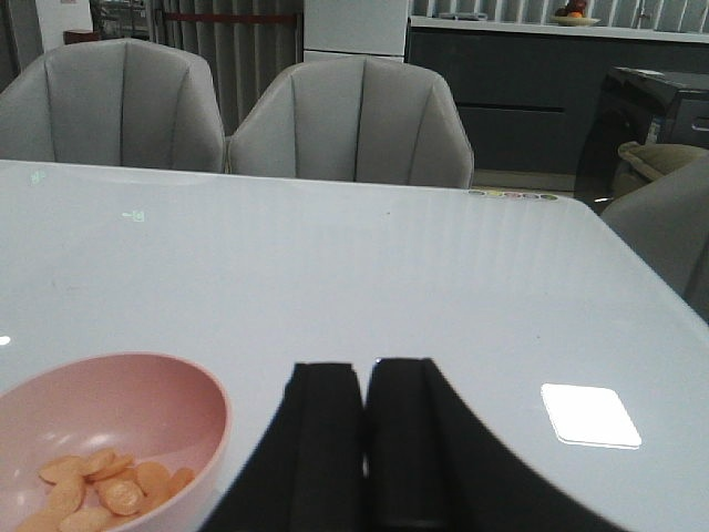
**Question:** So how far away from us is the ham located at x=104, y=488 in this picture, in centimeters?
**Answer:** 30.3 centimeters.

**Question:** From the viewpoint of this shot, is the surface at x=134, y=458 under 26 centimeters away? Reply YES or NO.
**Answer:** NO.

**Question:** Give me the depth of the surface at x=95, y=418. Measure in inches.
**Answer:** 13.2 inches.

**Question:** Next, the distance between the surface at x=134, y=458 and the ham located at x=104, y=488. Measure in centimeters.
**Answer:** 2.8 centimeters.

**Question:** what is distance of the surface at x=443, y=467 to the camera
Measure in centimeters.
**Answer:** 8.3 centimeters.

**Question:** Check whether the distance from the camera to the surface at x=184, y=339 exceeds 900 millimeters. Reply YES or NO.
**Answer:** NO.

